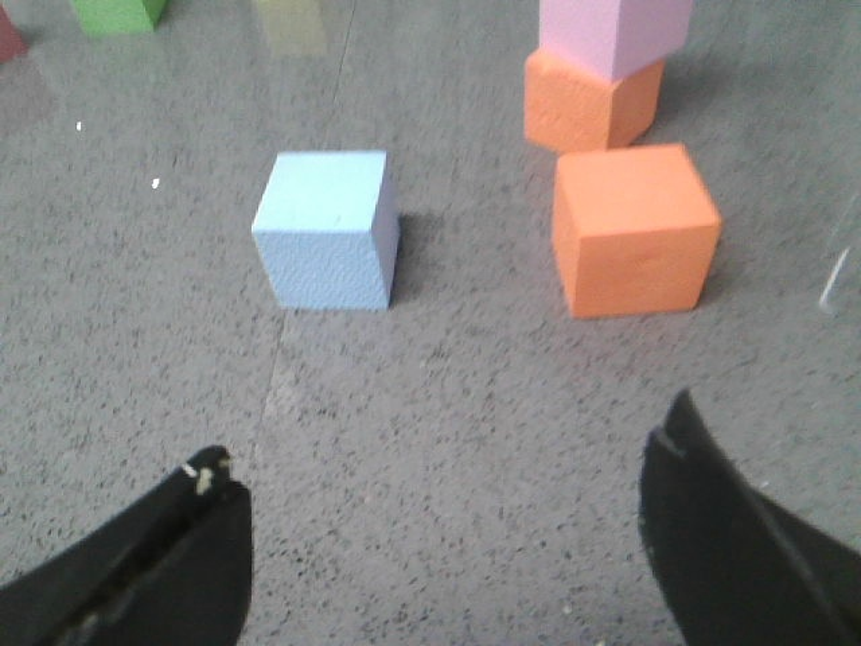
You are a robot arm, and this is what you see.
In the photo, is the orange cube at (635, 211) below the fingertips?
No.
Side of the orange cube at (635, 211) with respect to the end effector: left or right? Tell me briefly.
Right.
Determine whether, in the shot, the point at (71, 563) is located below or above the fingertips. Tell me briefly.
In the shot, the point at (71, 563) is below the fingertips.
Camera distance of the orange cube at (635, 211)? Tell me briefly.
Close to 30.2 cm.
